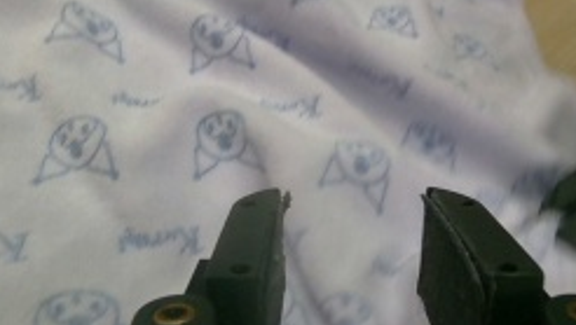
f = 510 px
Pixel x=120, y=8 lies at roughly 23.0 centimetres from the camera.
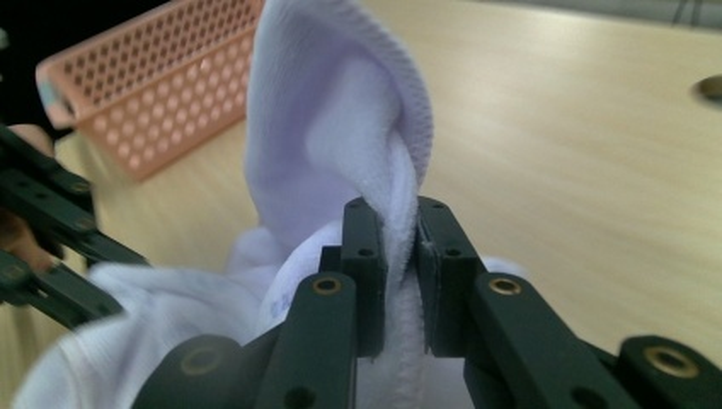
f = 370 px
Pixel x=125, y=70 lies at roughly 47.6 centimetres from the camera.
